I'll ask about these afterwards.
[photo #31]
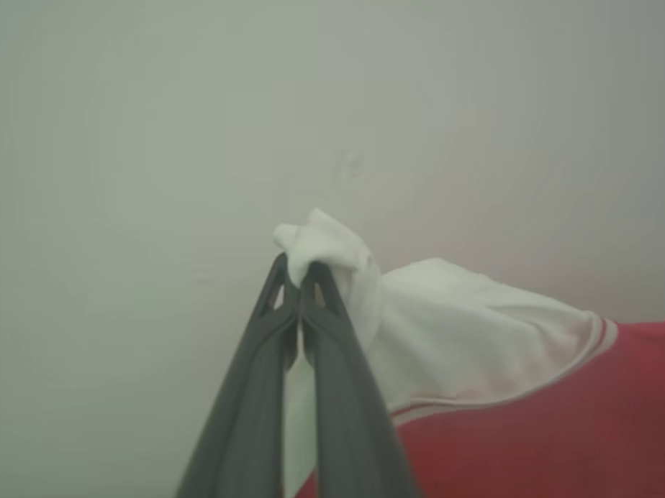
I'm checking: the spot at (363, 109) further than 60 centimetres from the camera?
No.

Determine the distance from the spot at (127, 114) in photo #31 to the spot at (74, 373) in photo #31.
24.5 centimetres.

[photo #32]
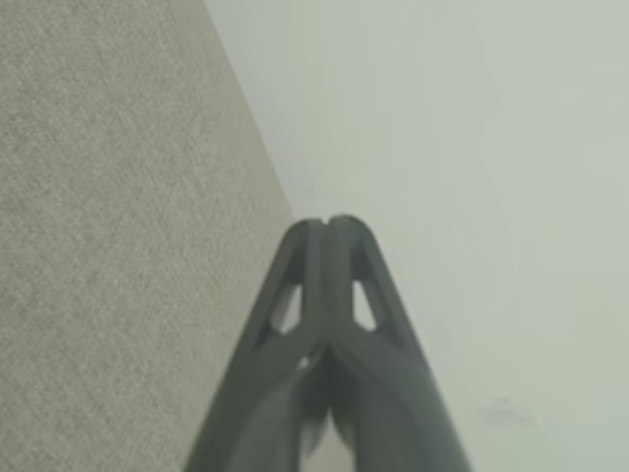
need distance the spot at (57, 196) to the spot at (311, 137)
47.3 centimetres.

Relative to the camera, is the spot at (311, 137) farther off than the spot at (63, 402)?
Yes.

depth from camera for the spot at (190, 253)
33.2 centimetres.

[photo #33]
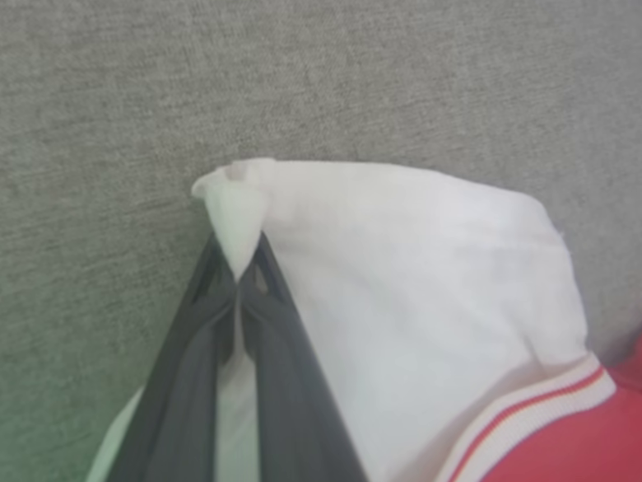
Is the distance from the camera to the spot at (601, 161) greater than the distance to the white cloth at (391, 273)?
Yes.

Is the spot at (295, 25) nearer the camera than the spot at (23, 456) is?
No.

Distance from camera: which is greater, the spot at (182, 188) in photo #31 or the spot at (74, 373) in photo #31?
The spot at (74, 373) in photo #31.

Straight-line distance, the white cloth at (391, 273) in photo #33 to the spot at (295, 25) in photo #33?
8.0 centimetres.

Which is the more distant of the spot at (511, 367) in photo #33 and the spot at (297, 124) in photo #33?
The spot at (511, 367) in photo #33.

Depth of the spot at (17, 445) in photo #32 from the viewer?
21.3 centimetres.

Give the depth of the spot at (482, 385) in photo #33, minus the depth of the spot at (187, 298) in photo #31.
-15.4 centimetres.

